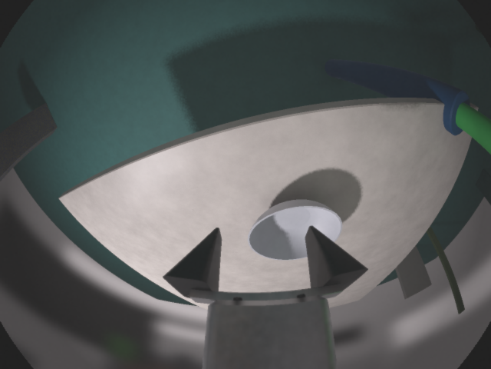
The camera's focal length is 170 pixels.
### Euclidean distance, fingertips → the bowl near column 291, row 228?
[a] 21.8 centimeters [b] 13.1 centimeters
a

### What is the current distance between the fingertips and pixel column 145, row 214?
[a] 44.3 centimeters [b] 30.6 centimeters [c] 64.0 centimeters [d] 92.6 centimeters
b

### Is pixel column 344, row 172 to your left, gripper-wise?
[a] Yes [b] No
b

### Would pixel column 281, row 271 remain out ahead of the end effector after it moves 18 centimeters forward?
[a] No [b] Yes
a

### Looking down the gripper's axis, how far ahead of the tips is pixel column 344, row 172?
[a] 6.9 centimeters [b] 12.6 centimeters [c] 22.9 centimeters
b

